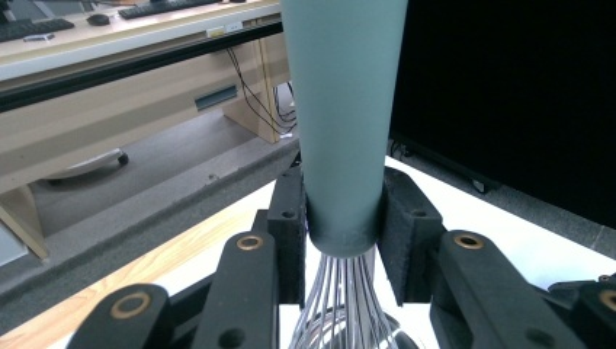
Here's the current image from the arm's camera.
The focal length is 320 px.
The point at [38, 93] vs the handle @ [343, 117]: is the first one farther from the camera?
yep
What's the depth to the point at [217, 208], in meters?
From where the picture was taken, the point at [217, 208] is about 1.416m away.
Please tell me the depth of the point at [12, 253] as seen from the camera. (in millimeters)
The distance between the lens and the point at [12, 253] is 1186mm.
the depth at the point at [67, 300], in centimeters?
The range from the camera to the point at [67, 300] is 41.9cm.
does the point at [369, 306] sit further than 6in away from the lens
nope
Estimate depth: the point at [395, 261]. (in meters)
The point at [395, 261] is at a depth of 0.086m.
